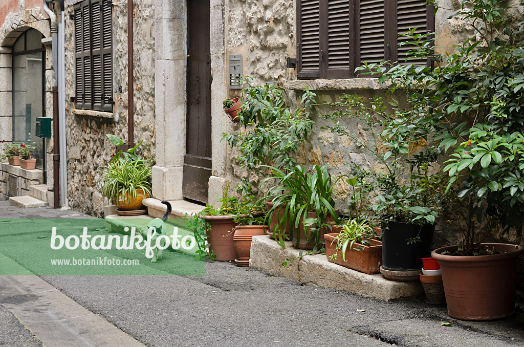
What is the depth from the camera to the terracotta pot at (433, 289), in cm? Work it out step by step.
Edge pixels: (430, 275), (435, 304)
Actual size parallel to the image plane ≈ 18.9 cm
Size in the image = √((435 − 430)² + (304 − 275)²) = 29 px
Focal length ≈ 620 px
Depth = focal length × actual size / size in the image = 620 × 18.9 / 29 = 404.1 cm
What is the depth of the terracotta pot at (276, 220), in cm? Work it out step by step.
Edge pixels: (271, 202), (272, 238)
Actual size parallel to the image plane ≈ 29.9 cm
Size in the image = √((272 − 271)² + (238 − 202)²) = 36 px
Depth = focal length × actual size / size in the image = 620 × 29.9 / 36 = 514.9 cm
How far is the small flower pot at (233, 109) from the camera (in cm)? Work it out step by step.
Edge pixels: (235, 97), (235, 122)
Actual size parallel to the image plane ≈ 24.1 cm
Size in the image = 122 − 97 = 25 px
Depth = focal length × actual size / size in the image = 620 × 24.1 / 25 = 597.7 cm
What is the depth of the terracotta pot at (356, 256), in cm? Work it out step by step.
Edge pixels: (325, 248), (382, 258)
Actual size parallel to the image plane ≈ 39.4 cm
Size in the image = √((382 − 325)² + (258 − 248)²) = 58 px
Depth = focal length × actual size / size in the image = 620 × 39.4 / 58 = 421.2 cm
